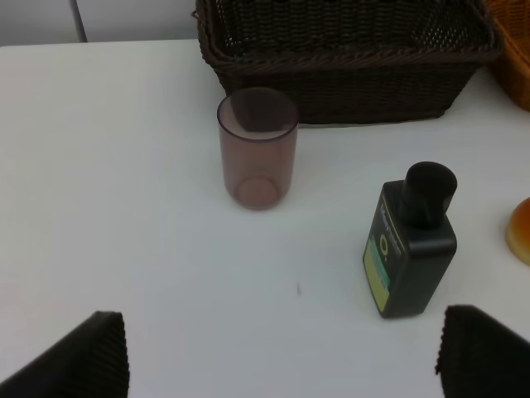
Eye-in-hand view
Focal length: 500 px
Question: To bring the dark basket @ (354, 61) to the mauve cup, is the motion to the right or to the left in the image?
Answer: left

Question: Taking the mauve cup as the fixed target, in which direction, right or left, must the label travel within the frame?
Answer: left

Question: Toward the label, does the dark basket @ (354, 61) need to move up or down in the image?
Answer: down

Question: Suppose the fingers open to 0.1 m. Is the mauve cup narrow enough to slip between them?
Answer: yes

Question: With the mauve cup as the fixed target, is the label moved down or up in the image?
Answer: up

